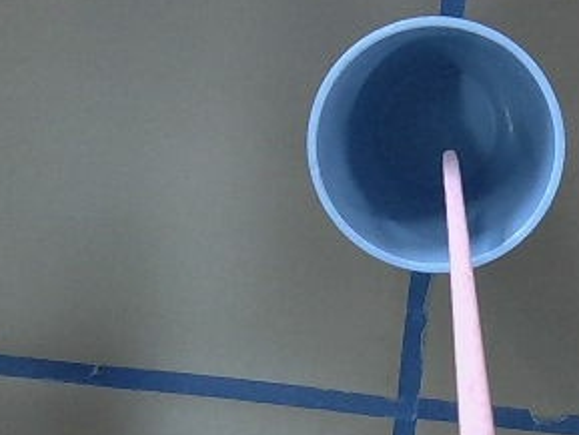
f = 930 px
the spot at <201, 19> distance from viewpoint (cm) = 39.5
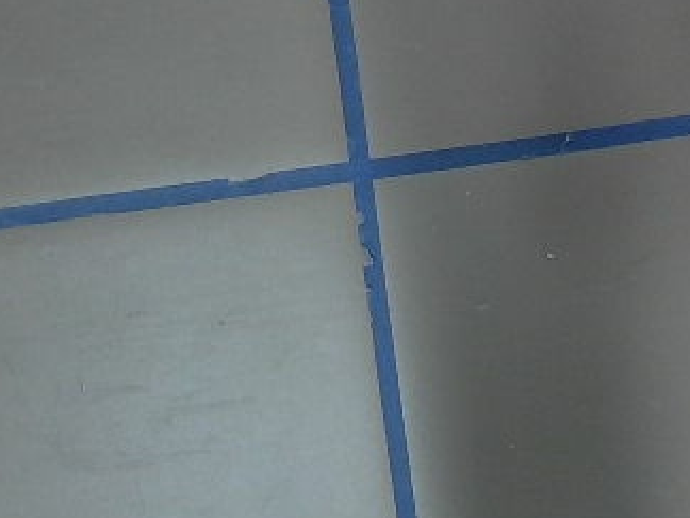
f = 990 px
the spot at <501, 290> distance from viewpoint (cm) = 48.0
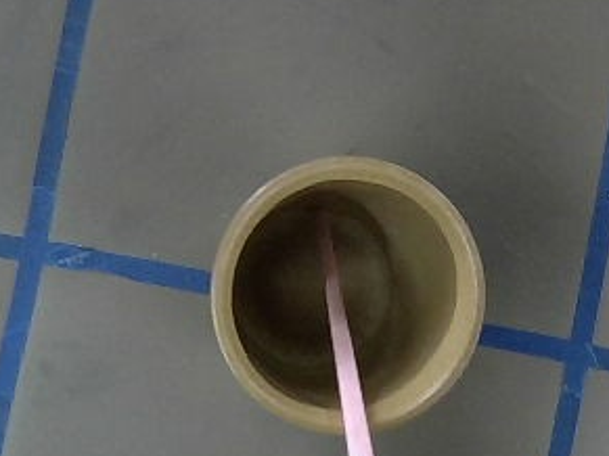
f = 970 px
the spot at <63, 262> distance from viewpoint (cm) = 40.4
